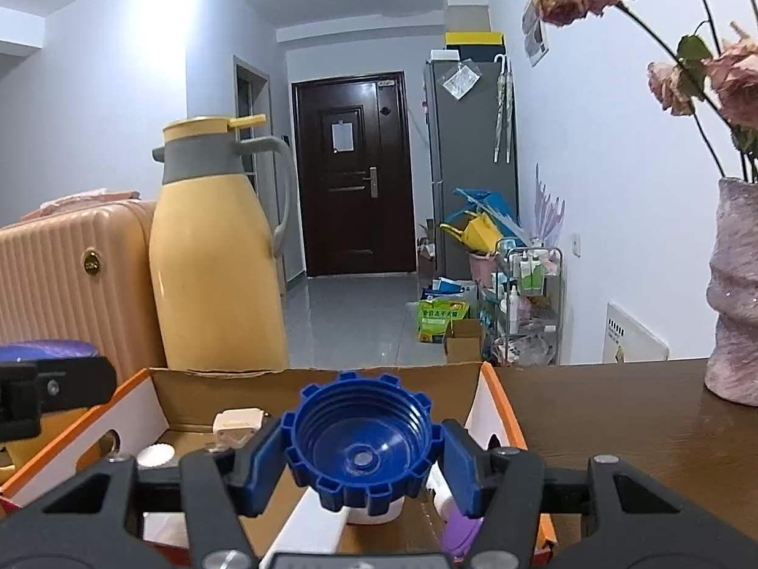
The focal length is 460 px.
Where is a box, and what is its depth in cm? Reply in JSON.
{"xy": [465, 334], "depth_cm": 214.8}
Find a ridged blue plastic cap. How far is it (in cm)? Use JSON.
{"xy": [360, 439], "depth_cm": 14.2}
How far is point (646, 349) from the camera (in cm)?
103.0
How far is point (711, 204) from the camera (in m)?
0.710
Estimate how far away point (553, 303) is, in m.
1.897
